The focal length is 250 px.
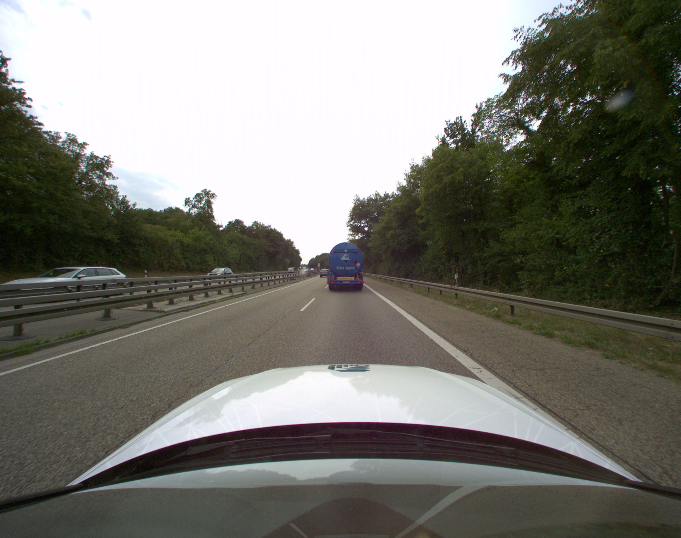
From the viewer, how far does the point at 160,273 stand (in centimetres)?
3369

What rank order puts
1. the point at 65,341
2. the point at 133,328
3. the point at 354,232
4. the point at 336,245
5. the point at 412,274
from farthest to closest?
the point at 354,232
the point at 412,274
the point at 336,245
the point at 133,328
the point at 65,341

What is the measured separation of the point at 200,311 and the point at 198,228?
46942 millimetres

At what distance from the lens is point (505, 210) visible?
1866cm

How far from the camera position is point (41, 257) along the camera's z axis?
67.0 ft

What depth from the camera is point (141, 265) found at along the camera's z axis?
100 feet

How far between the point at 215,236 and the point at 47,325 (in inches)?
2001

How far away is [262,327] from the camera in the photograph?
21.4 ft

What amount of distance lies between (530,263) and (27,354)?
51.9 feet

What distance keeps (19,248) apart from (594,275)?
3411 cm

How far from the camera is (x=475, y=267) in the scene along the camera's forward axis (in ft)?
55.0

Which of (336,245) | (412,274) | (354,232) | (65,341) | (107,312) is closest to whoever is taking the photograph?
(65,341)

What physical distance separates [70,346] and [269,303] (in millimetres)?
6880

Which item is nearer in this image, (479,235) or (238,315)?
(238,315)

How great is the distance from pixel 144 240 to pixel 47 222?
1345cm

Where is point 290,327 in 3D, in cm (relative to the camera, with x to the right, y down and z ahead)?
(-141, 152, 655)

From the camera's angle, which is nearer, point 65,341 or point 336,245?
point 65,341

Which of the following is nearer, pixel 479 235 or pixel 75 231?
pixel 479 235

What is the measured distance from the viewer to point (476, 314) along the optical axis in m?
8.21

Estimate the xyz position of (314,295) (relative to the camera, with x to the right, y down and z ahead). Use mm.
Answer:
(-1847, 1667, 15455)

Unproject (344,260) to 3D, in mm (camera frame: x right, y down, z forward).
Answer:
(-63, -474, 16658)

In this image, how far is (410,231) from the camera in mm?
28171

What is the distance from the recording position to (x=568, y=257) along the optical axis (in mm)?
9935
